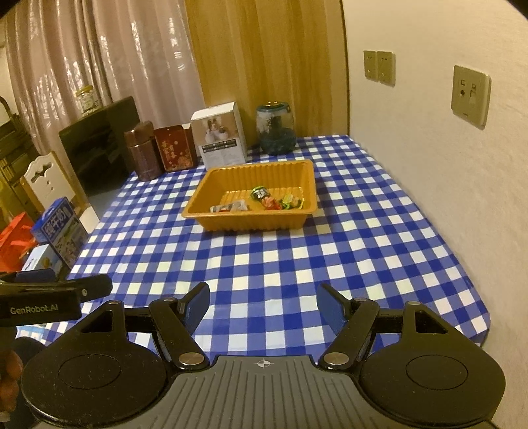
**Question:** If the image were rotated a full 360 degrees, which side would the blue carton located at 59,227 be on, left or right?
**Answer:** left

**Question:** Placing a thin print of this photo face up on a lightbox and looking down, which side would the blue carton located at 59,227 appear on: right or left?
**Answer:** left

